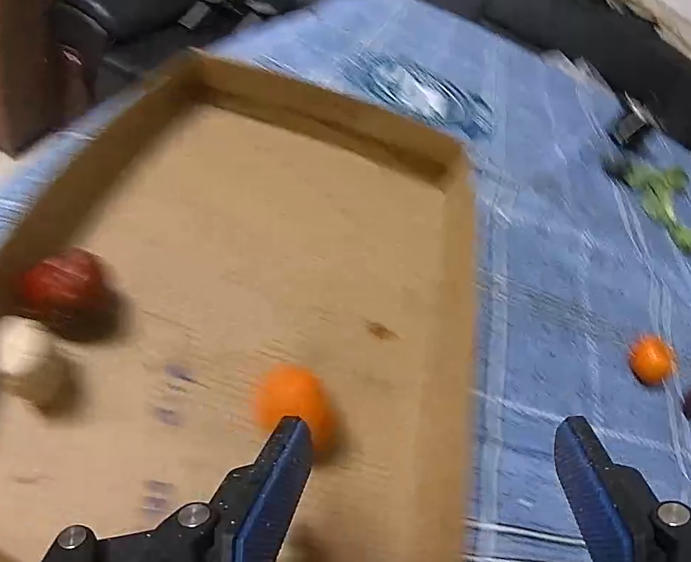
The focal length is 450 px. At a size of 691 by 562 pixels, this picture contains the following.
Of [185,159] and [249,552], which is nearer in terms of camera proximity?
[249,552]

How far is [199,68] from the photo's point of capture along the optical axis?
0.272 metres

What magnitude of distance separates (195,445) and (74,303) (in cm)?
7.5

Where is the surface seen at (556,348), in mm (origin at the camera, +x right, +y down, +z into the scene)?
(124, 40, 244)

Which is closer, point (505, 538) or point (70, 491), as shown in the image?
point (70, 491)

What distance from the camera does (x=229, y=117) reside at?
29.2 cm

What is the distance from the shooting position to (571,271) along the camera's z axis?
0.293m

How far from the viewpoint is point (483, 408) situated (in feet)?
0.675

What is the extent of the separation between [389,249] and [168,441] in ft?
0.513

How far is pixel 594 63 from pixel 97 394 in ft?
4.624

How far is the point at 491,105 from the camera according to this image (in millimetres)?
436

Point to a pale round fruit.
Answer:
[17, 345]

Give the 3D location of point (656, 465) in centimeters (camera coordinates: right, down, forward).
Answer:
(17.8, 10.9, 20.3)

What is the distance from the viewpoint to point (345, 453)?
174 millimetres

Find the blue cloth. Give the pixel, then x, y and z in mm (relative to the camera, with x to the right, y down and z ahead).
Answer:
[554,252], at (151, -22, 302)

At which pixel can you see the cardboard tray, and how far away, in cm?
[463, 281], 22.2 cm

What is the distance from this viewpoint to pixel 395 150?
29.4 centimetres

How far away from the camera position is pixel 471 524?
16.6 cm

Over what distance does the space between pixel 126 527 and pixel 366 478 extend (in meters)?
0.098

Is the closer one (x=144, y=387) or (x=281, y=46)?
(x=144, y=387)

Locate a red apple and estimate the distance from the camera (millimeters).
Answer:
[64,281], 160 millimeters
